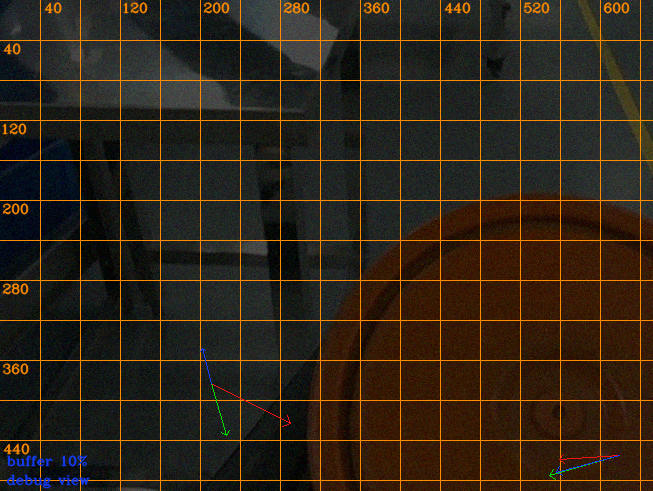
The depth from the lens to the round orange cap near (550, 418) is 2.6 inches.
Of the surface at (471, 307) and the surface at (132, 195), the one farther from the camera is the surface at (132, 195).
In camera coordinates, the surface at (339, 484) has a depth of 2.7 inches.
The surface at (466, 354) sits 2.7 inches from the camera.
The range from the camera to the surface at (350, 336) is 2.8 inches.
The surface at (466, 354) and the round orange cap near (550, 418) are 0.4 inches apart.
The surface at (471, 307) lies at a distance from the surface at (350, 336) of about 0.5 inches.
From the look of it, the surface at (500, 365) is 2.7 inches from the camera.
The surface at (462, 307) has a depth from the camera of 2.7 inches.
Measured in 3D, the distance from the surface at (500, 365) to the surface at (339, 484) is 0.7 inches.
